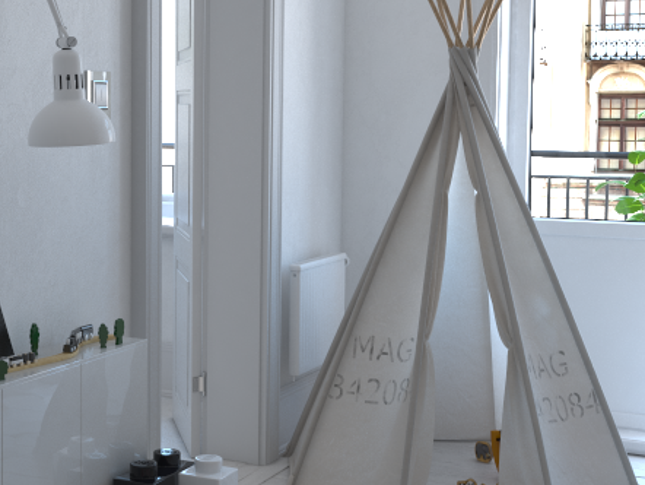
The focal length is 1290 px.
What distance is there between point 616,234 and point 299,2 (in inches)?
57.1

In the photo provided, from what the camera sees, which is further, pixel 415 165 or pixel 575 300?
pixel 575 300

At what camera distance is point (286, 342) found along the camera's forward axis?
187 inches

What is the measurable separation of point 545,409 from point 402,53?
1608 mm

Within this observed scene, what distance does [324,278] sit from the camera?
4799mm

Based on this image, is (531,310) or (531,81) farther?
(531,81)

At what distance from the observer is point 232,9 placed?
439 cm

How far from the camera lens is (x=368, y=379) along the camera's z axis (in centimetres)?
419

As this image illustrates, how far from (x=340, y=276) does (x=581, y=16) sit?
1.31 metres

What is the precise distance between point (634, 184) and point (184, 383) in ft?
5.91

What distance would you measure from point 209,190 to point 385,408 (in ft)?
3.24

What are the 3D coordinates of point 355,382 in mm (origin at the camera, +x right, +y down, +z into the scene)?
(102, 447, 4205)

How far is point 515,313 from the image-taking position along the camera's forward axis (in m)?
4.04

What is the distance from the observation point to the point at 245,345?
4.49 meters

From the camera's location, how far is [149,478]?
3261 mm

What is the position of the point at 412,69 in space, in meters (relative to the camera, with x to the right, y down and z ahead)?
(0.34, -0.67, 5.03)

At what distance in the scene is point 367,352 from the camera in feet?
13.8

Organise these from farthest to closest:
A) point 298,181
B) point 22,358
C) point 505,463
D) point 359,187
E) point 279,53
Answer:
1. point 359,187
2. point 298,181
3. point 279,53
4. point 505,463
5. point 22,358

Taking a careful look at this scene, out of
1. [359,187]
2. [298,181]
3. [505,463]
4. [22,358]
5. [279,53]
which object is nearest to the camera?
[22,358]

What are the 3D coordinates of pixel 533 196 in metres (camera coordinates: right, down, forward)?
(0.79, -0.18, 5.04)

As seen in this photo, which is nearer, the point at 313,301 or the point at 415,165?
the point at 415,165

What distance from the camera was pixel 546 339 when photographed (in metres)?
4.20

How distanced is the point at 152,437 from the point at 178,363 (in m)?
1.20
